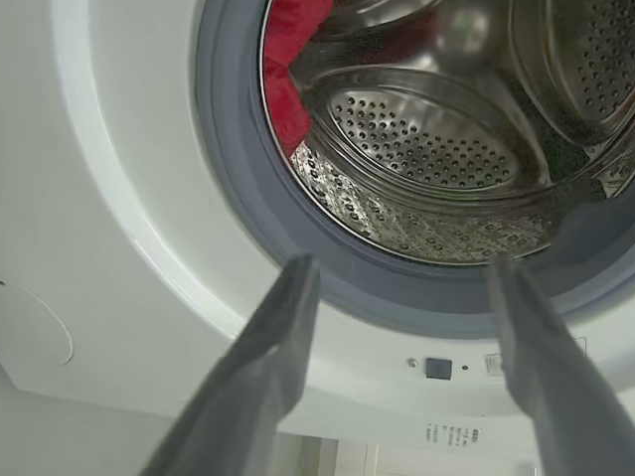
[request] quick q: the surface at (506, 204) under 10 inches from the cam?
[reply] No.
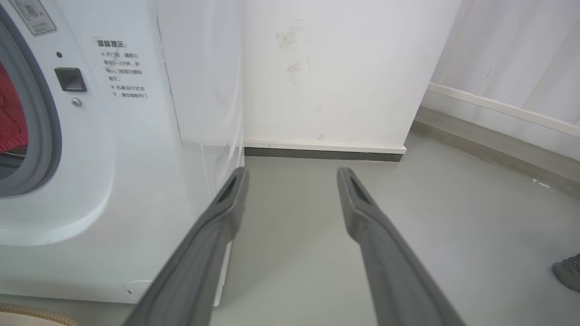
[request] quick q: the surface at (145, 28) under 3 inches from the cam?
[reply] No.
